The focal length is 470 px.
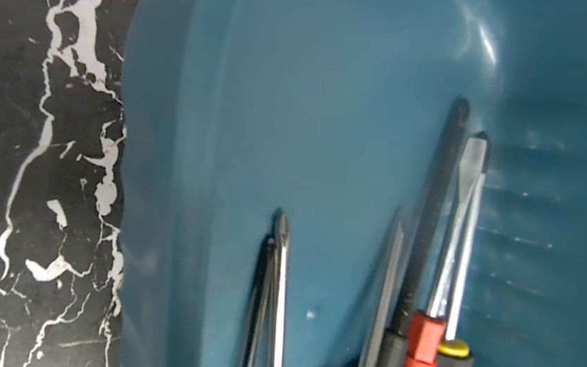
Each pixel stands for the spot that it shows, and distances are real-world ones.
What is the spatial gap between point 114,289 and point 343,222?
0.090 metres

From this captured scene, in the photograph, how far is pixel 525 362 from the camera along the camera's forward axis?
193mm

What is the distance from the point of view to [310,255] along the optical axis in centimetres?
17.1

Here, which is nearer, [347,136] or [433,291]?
[347,136]

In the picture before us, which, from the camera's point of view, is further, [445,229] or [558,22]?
[445,229]

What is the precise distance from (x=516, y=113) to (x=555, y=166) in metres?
0.021

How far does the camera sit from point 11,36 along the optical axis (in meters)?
0.156

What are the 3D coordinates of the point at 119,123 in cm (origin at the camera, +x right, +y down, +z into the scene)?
(-6.9, -2.2, 17.4)

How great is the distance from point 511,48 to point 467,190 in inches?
1.91

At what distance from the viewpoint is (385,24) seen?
0.166m

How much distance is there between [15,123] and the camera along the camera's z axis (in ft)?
0.515

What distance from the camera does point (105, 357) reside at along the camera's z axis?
173mm

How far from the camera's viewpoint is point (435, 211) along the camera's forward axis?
0.621 feet

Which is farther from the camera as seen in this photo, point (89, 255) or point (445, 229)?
point (445, 229)

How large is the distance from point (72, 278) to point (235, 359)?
0.068 meters

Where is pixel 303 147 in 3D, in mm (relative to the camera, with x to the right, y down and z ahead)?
(2, -11, 161)

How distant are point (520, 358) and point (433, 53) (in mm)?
107

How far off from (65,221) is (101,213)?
0.014 m

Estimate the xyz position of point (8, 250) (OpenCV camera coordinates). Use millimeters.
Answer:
(-106, 24, 156)

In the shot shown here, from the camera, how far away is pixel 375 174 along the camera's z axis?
17.7 centimetres

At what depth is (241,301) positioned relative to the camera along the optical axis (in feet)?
0.532
